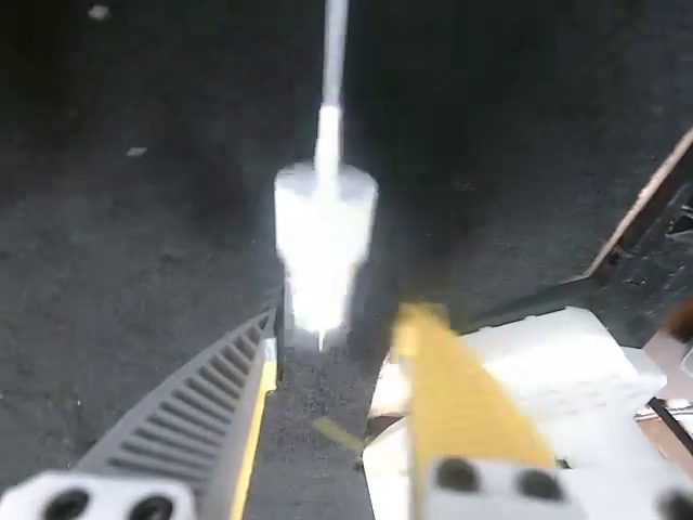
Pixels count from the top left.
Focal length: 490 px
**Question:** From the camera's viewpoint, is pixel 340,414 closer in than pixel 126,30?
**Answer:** no

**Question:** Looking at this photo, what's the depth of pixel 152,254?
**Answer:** around 13.8 centimeters

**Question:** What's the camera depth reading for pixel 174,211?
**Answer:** around 13.2 centimeters

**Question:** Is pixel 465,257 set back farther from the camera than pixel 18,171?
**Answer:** yes

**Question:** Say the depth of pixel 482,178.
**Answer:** around 13.8 centimeters

